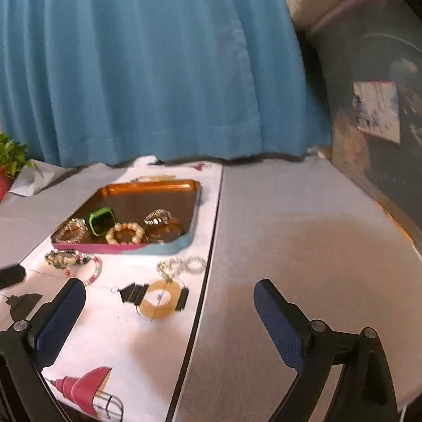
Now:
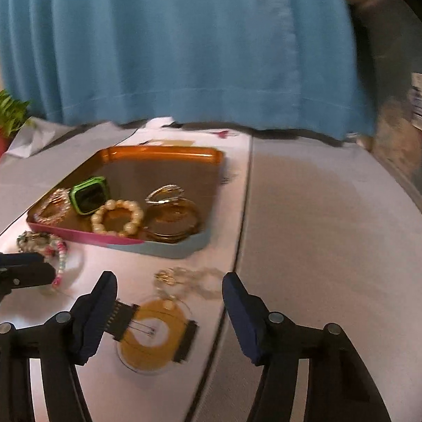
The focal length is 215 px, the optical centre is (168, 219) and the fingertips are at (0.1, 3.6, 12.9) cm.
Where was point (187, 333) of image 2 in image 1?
[182, 294]
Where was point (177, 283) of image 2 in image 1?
[173, 268]
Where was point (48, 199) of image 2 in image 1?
[65, 227]
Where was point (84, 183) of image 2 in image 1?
[97, 212]
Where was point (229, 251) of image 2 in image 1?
[206, 246]
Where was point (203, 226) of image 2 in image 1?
[186, 234]
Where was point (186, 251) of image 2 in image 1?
[177, 248]
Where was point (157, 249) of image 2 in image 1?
[157, 249]
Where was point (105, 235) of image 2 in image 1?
[119, 245]
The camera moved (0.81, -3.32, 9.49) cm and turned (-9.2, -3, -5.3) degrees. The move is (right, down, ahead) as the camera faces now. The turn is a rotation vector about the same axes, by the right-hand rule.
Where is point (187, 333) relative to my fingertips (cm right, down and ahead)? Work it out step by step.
Match in image 1: (182, 294)
Lens distortion: too large to triangulate
Estimated depth ≈ 13.4 cm
Right of the camera ≈ 1.3 cm
Down from the camera ≈ 7.9 cm
Offset = (right, down, depth) - fingertips = (1.3, 7.9, 13.4) - (0.1, 3.6, 12.9) = (1.2, 4.3, 0.5) cm
Between the fingers? no
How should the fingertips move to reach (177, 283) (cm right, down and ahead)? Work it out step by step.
Match in image 1: (173, 268)
Lens distortion: small
With the camera's turn undone = (173, 268) rotated by (9.2, 3, 5.3) degrees = (181, 234)
Parallax in y = 234 - 283 = -49 px
Pixels from centre = 234 - 219 = 15 px
Depth = (focal length × move down - pixels from centre × move ahead) / parallax = (215 × (-3.32) - 15 × 9.49) / (-49) = (-713.8 - 142.35) / (-49) = -856.15 / (-49) = 17.5 cm
Right of the camera ≈ 0.8 cm
Down from the camera ≈ 5.4 cm
Offset = (right, down, depth) - fingertips = (0.8, 5.4, 17.5) - (0.1, 3.6, 12.9) = (0.7, 1.8, 4.6) cm
Between the fingers? no
